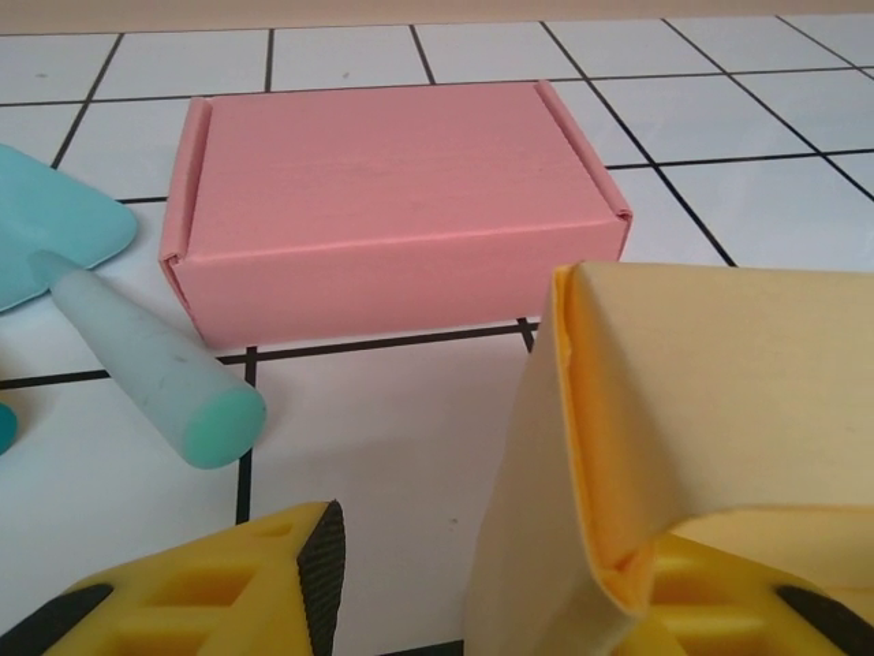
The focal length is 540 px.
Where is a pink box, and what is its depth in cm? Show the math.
Location: (389, 205)
Edge pixels: (162, 229), (615, 183)
Apparent size = √((615 − 162)² + (229 − 183)²) = 455 px
Real size ≈ 15.4 cm
Depth = focal length × real size ÷ apparent size = 540 × 15.4 ÷ 455 = 18.3 cm
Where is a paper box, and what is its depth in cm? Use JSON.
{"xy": [710, 397], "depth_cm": 5.5}
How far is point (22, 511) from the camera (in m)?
0.151
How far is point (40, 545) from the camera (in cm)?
14.5
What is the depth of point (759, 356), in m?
0.060
